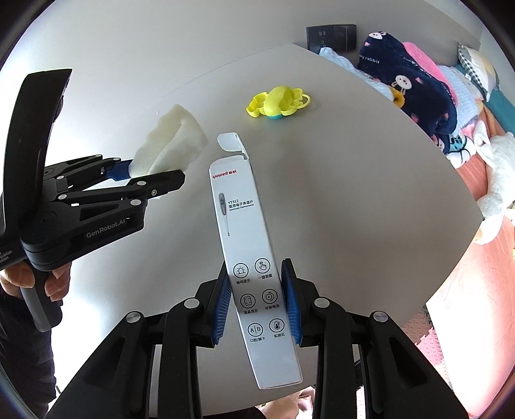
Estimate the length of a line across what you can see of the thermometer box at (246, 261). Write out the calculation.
Actual span ≈ 2.6 cm
Edge pixels: (226, 266), (273, 255)
Span in the image = √((273 - 226)² + (266 - 255)²) = 48 px
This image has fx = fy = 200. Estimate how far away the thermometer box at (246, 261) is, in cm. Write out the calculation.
Depth = focal length · actual span / span in the image = 200 · 2.6 / 48 = 10.8 cm
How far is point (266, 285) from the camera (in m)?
0.099
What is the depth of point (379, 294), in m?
0.147
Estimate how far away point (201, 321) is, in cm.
6.8
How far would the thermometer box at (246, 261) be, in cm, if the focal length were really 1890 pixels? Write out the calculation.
Depth = focal length · actual span / span in the image = 1890 · 2.6 / 48 = 102.4 cm
